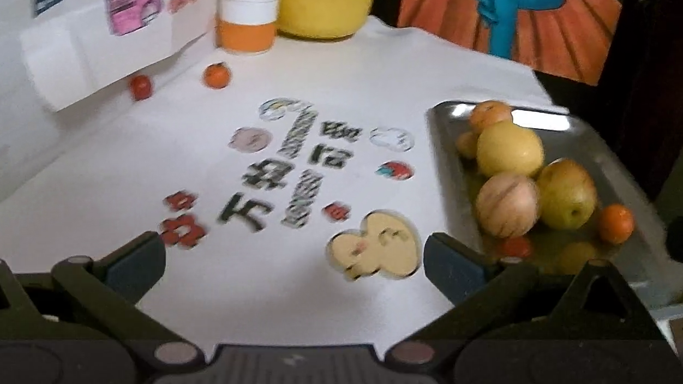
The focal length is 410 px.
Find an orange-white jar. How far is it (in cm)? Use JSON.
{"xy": [246, 1], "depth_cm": 48.9}
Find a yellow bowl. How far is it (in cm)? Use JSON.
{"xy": [313, 9], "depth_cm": 55.3}
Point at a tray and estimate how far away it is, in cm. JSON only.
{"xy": [562, 135], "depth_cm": 39.3}
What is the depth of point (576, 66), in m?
0.871
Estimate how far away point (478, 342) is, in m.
0.060
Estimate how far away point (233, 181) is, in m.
0.297
